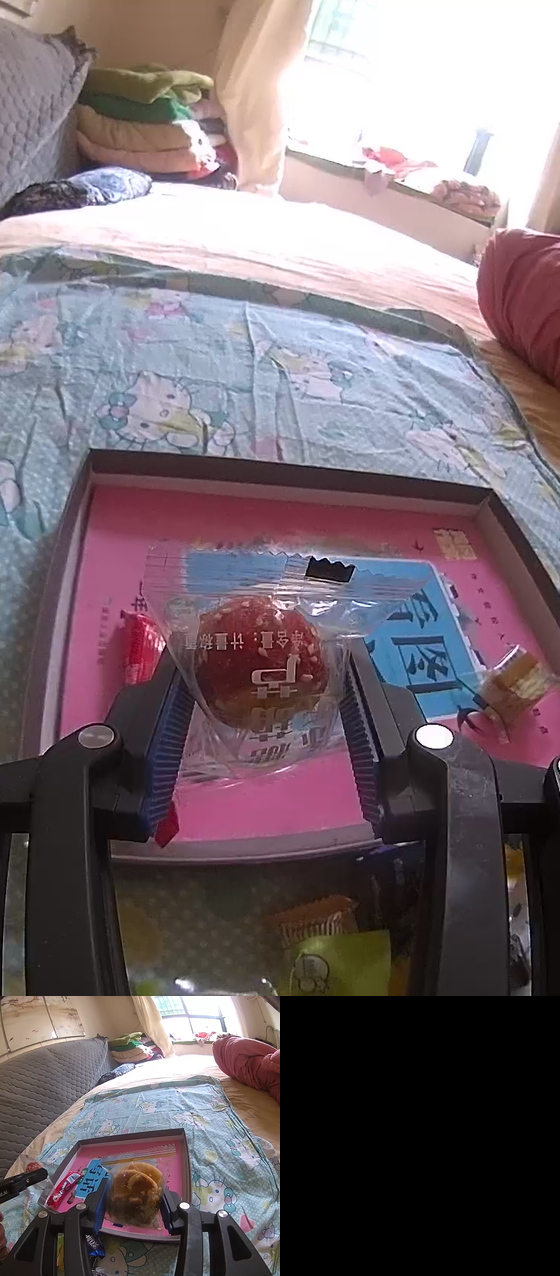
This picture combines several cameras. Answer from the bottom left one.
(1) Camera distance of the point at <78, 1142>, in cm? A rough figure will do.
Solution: 37 cm
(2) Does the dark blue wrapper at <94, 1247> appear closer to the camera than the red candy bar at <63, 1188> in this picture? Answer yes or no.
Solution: Yes
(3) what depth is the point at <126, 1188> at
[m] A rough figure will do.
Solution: 0.09 m
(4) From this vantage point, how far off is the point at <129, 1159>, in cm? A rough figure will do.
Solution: 29 cm
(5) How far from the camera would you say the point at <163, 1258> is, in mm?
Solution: 116 mm
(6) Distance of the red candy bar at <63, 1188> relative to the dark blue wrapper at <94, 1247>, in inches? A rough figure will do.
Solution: 6 in
